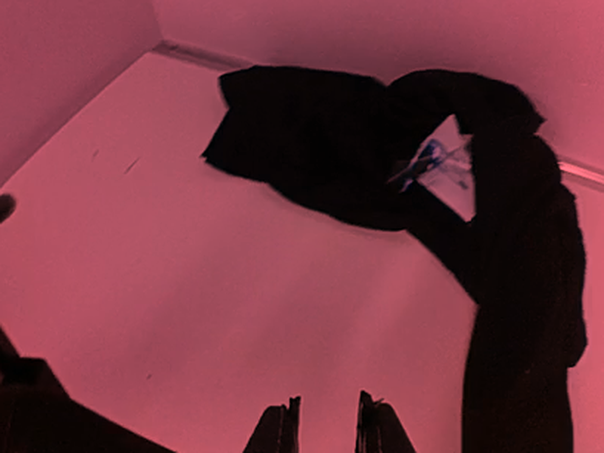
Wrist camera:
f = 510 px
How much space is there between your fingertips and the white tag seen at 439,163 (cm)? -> The distance separating the white tag seen at 439,163 from the fingertips is 39.3 centimetres.
